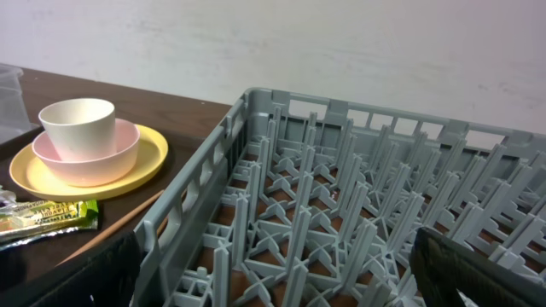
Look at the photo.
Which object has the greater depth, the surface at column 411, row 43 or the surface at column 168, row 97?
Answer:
the surface at column 168, row 97
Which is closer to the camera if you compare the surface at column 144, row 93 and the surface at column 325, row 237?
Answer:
the surface at column 325, row 237
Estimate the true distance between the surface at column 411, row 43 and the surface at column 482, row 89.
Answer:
16.0 centimetres
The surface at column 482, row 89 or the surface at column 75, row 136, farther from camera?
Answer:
the surface at column 482, row 89
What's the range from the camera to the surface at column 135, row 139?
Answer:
38.4 centimetres
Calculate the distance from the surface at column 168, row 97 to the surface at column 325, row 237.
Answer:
48.8 centimetres
